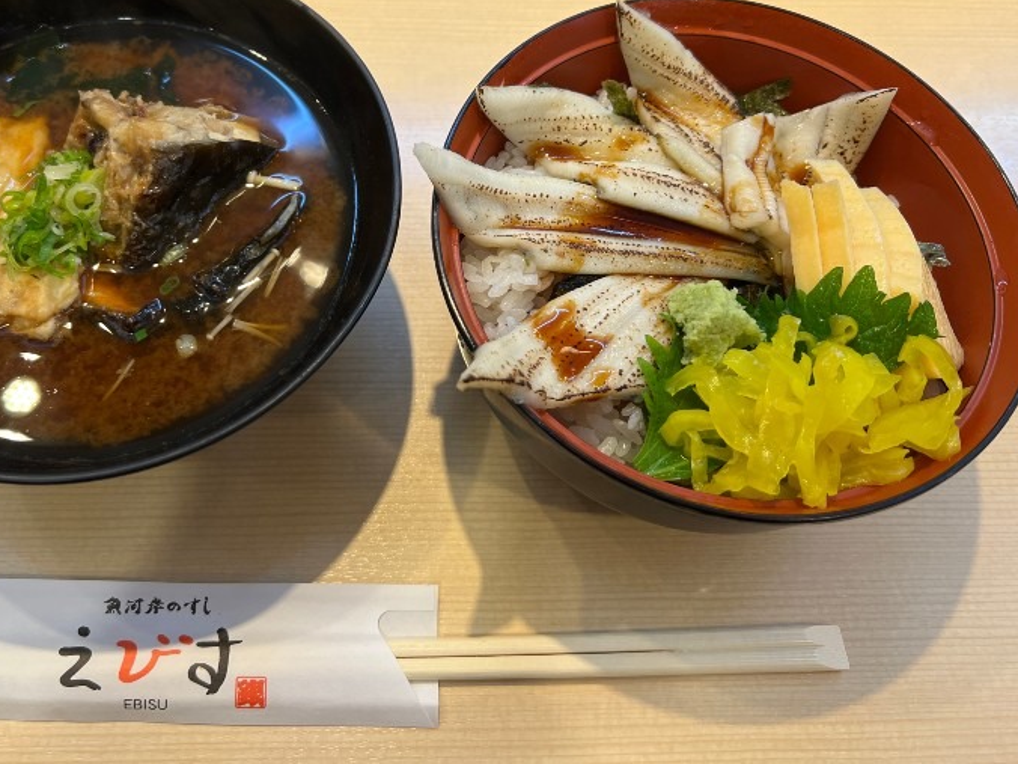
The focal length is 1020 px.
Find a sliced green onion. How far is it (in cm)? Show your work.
Position in the image: (53, 216)
Edges: (20, 270), (89, 155)
Span in the image = √((89 − 20)² + (270 − 155)²) = 134 px
Real span ≈ 3.3 cm
Distance from the camera = focal length × real span / span in the image = 1020 × 3.3 / 134 = 25.1 cm
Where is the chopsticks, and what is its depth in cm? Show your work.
Position in the image: (619, 656)
Edges: (398, 660), (841, 647)
Span in the image = √((841 − 398)² + (660 − 647)²) = 443 px
Real span ≈ 10.3 cm
Distance from the camera = focal length × real span / span in the image = 1020 × 10.3 / 443 = 23.7 cm
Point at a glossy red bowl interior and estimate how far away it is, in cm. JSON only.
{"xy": [895, 165], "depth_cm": 25.4}
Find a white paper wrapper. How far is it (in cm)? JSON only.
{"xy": [187, 651], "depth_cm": 23.8}
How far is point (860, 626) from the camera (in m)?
0.249
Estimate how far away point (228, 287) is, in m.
0.249
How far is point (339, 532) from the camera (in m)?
0.255
